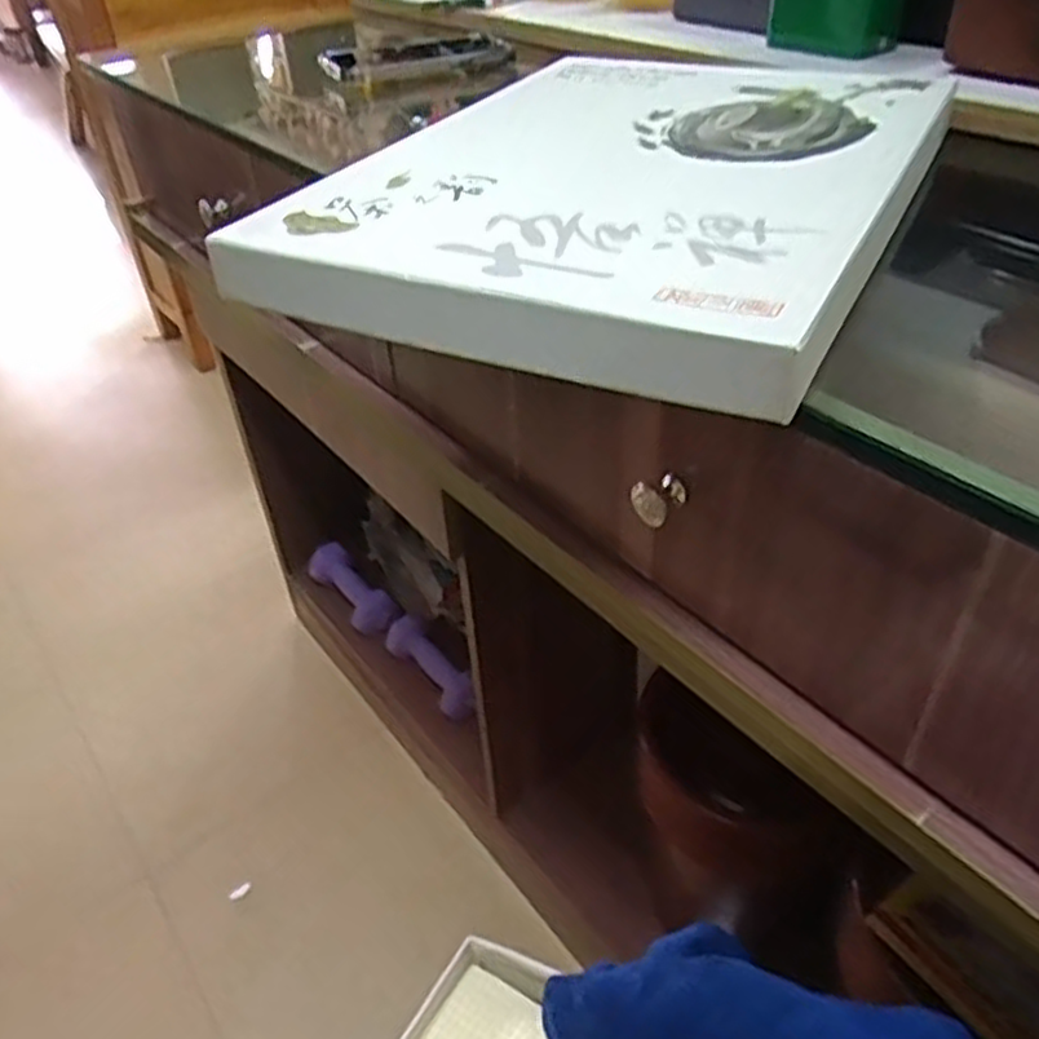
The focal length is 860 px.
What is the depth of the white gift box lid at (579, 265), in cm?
47.2
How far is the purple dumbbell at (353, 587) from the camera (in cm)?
130.1
